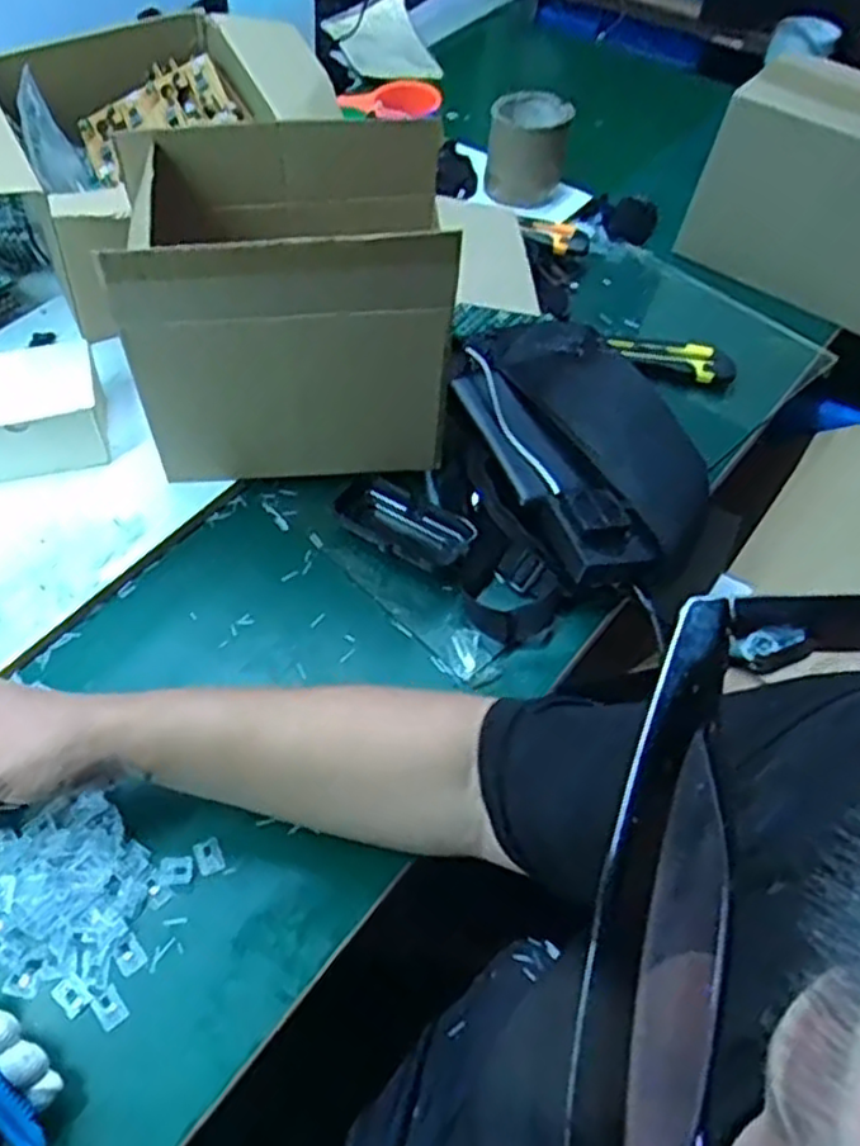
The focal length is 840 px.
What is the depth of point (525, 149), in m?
0.876
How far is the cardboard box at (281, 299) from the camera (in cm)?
63.9
